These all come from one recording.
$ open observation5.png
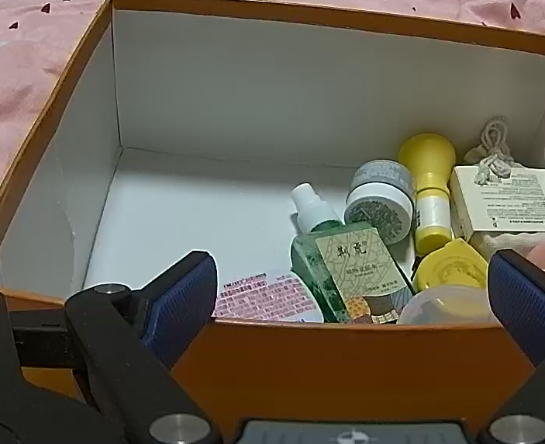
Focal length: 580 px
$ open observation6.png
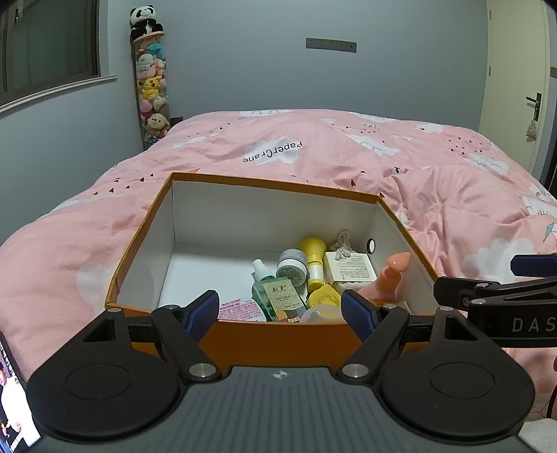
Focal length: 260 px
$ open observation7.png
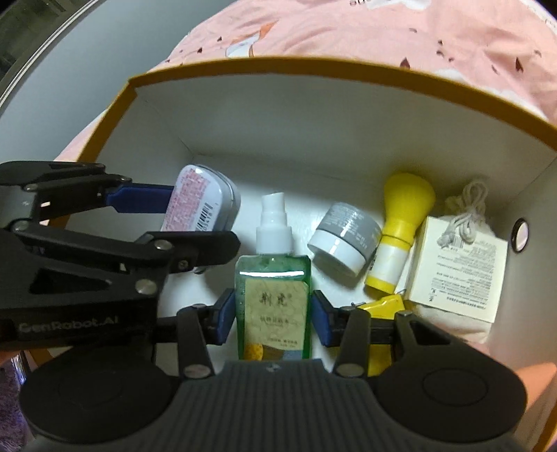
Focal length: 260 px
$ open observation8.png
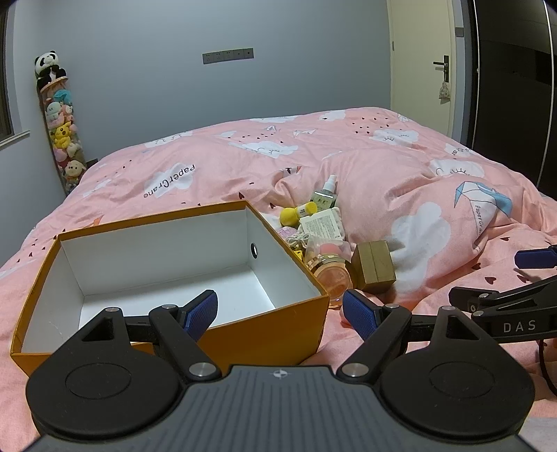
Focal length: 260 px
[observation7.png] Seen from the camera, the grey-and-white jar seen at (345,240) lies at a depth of 151mm.
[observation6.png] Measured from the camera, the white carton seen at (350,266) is 348mm away.
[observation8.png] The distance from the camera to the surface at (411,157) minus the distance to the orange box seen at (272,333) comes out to 239mm.
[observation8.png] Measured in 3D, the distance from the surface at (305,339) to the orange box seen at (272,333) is 43mm.
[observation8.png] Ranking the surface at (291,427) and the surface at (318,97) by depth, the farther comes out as the surface at (318,97).
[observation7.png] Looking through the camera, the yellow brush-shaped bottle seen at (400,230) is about 156mm away.
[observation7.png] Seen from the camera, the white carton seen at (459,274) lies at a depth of 133mm.
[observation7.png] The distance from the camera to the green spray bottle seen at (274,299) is 133mm.
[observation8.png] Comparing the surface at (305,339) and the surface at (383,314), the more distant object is the surface at (305,339).
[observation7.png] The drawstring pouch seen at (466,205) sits 140mm from the camera.
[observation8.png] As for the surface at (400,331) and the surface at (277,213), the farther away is the surface at (277,213).
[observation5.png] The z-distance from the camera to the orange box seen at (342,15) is 313mm.
